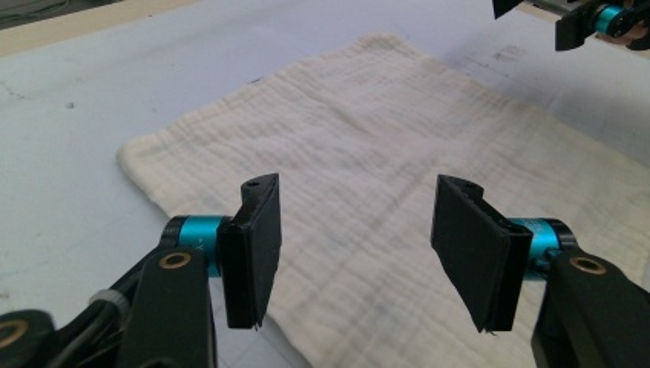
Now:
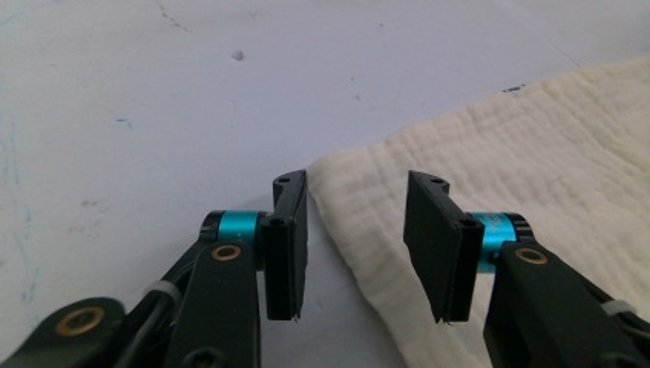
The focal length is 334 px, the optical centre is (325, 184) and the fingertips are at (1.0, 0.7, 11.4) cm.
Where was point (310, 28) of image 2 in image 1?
[121, 77]
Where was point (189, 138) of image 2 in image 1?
[41, 158]
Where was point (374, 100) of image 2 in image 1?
[165, 109]
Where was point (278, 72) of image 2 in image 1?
[99, 109]
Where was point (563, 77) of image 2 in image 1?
[288, 66]
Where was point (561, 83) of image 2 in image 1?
[287, 70]
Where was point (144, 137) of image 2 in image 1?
[9, 164]
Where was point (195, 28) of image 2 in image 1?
[36, 96]
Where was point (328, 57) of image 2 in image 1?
[134, 92]
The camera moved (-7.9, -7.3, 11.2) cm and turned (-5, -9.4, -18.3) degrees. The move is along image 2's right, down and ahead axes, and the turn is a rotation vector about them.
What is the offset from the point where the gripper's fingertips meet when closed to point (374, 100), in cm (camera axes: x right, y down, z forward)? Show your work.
In image 1: (165, 109)
Lens distortion: small
Corrected for the turn = (165, 109) rotated by (5, 9.4, 18.3) degrees = (258, 46)
Parallax in x = 258 - 374 = -116 px
Pixels from centre = 258 - 325 = -67 px
Depth = (focal length × move right - pixels from centre × move ahead) / parallax = (334 × (-7.9) - (-67) × 11.2) / (-116) = (-2638.6 - (-750.4)) / (-116) = -1888.2 / (-116) = 16.3 cm
Right of the camera = (x - centre x) × depth / focal length = (374 - 325) × 16.3 / 334 = 2.4 cm
Down from the camera = (y - centre y) × depth / focal length = (100 - 184) × 16.3 / 334 = -4.1 cm
Offset = (right, down, depth) - fingertips = (2.4, -4.1, 16.3) - (1.0, 0.7, 11.4) = (1.4, -4.8, 4.9) cm
Would closing now pinch that exact spot? no
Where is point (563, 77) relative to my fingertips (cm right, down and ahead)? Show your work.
In image 1: (288, 66)
Lens distortion: small
Corrected for the turn = (288, 66) rotated by (5, 9.4, 18.3) degrees = (387, 35)
Parallax in x = 387 - 563 = -176 px
Pixels from centre = 387 - 325 = 62 px
Depth = (focal length × move right - pixels from centre × move ahead) / parallax = (334 × (-7.9) - 62 × 11.2) / (-176) = (-2638.6 - 694.4) / (-176) = -3333 / (-176) = 18.9 cm
Right of the camera = (x - centre x) × depth / focal length = (563 - 325) × 18.9 / 334 = 13.5 cm
Down from the camera = (y - centre y) × depth / focal length = (77 - 184) × 18.9 / 334 = -6.1 cm
Offset = (right, down, depth) - fingertips = (13.5, -6.1, 18.9) - (1.0, 0.7, 11.4) = (12.5, -6.8, 7.5) cm
Would closing now pinch that exact spot? no
